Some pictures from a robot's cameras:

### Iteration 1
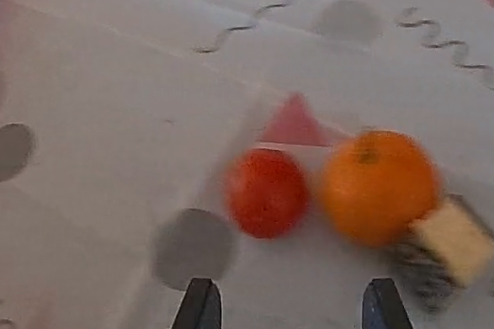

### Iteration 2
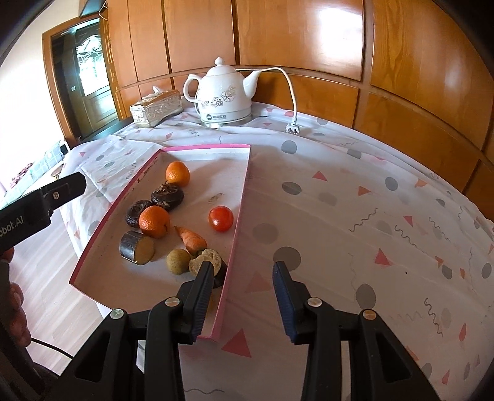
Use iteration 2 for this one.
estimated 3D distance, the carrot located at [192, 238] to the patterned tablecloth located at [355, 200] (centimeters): 24.6
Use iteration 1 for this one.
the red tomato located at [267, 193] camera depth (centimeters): 17.1
